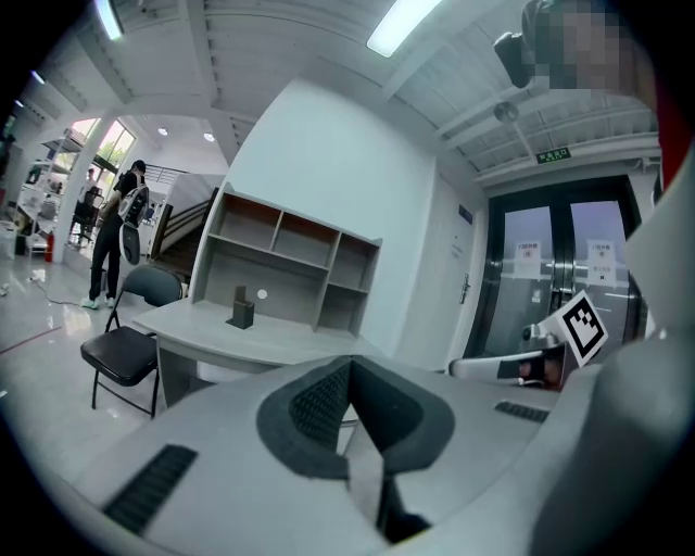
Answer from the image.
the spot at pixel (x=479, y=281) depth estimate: 66 in.
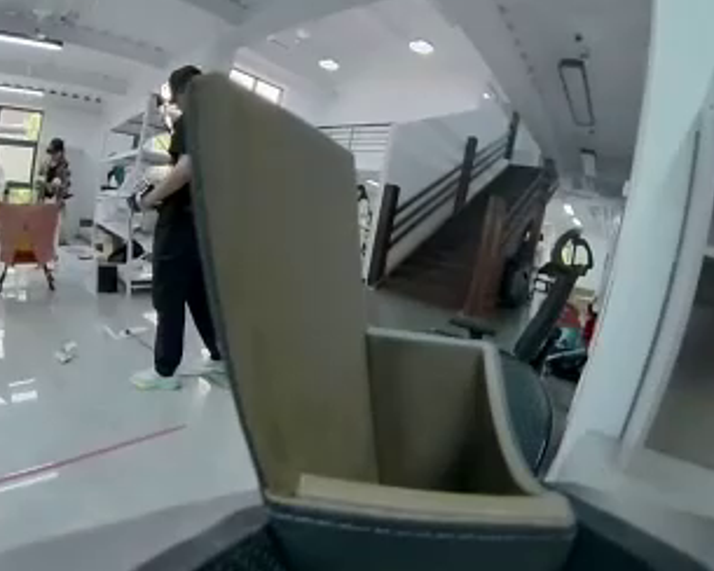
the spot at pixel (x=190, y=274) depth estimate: 69 in.
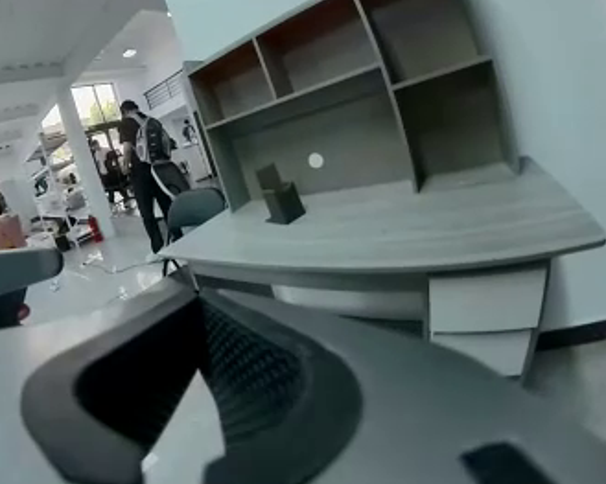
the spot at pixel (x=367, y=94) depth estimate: 30 in.
